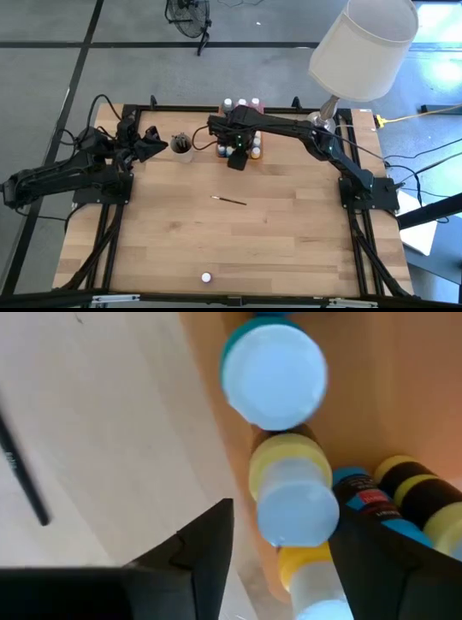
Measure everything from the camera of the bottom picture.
**Question:** Shift the hand to face the yellow paint pot @ (293, 497): how much over and up or down, in inches?
**Answer:** 0.0 inches right, 0.6 inches up

